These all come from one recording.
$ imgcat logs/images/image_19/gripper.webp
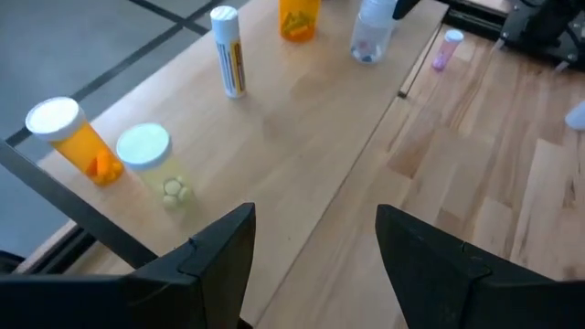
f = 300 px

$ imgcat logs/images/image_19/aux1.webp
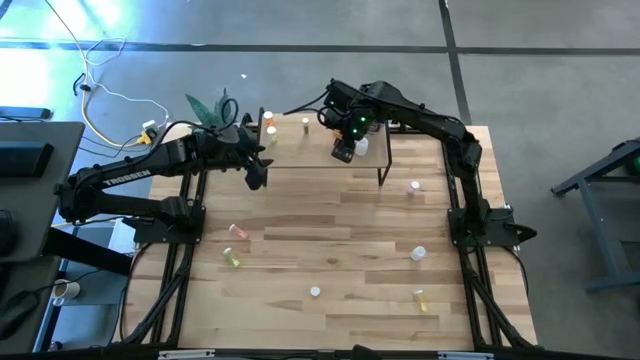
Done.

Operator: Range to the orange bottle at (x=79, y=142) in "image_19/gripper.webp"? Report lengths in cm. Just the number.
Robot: 17.0
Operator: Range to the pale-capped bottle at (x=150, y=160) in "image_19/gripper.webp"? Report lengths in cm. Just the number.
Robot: 14.9
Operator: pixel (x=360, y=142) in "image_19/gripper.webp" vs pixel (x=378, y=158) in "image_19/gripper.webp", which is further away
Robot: pixel (x=378, y=158) in "image_19/gripper.webp"
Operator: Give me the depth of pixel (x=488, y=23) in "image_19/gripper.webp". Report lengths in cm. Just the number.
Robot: 56.1
